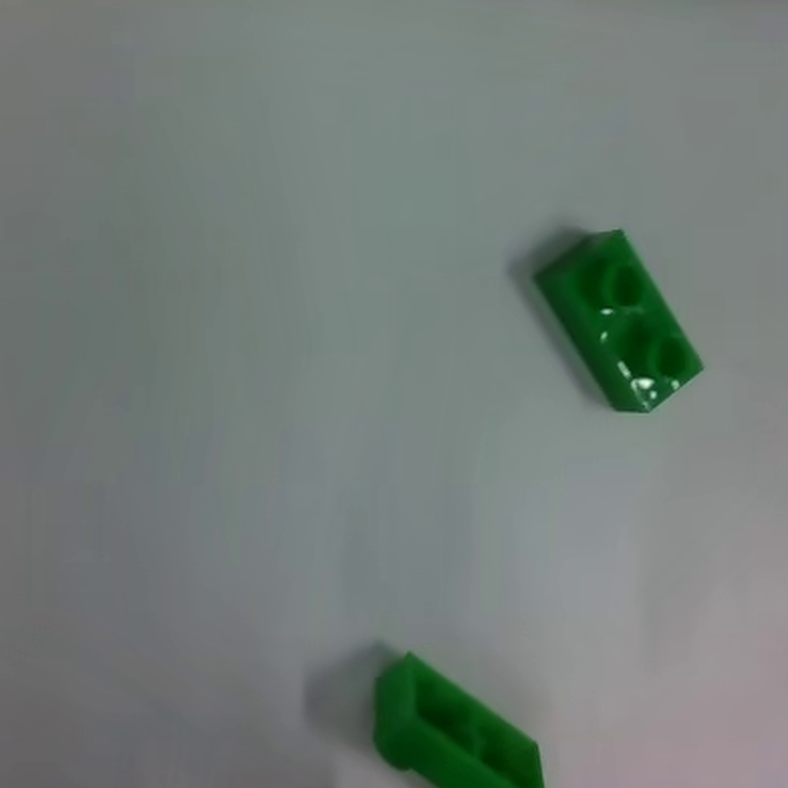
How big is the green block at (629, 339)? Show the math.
Physical size ~ 3.2 cm
Edge pixels: (574, 248), (665, 398)
Apparent size = sqrt((665 - 574)**2 + (398 - 248)**2) = 175 px
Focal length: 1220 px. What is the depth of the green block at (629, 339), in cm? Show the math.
Distance = focal length * physical size / apparent size = 1220 * 3.2 / 175 = 22.3 cm
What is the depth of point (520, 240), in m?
0.228
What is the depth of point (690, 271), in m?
0.238
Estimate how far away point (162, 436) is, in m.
0.208
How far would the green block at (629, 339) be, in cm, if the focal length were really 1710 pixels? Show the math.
Distance = focal length * physical size / apparent size = 1710 * 3.2 / 175 = 31.3 cm
